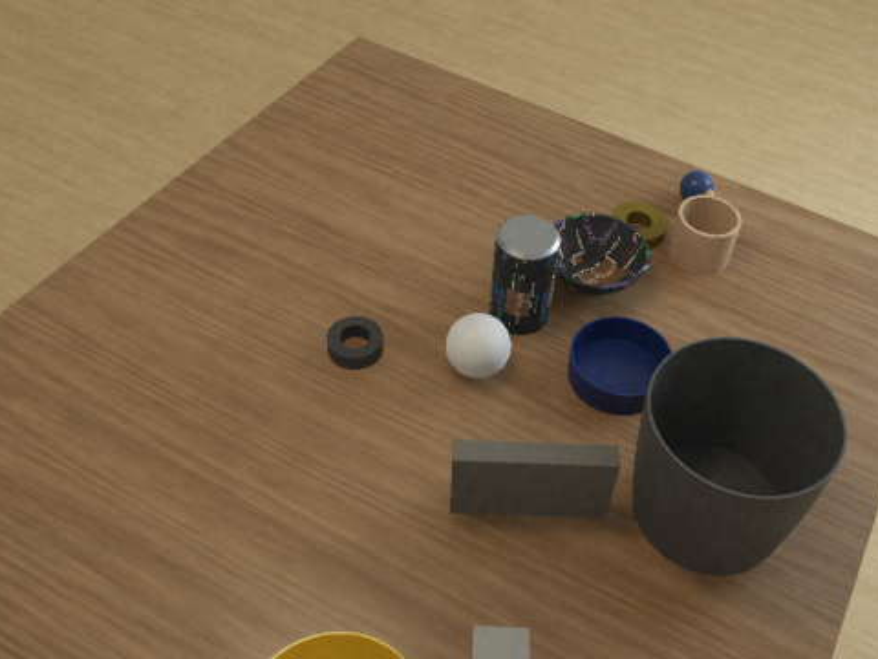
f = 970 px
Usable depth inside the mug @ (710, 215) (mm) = 53
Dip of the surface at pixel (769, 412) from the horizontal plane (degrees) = 85
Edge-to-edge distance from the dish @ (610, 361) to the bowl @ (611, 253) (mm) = 32
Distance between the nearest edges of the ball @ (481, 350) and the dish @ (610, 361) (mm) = 62
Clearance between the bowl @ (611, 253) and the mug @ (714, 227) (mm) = 47
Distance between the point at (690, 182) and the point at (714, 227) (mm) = 70
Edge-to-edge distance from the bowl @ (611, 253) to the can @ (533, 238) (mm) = 12
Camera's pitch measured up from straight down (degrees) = 42
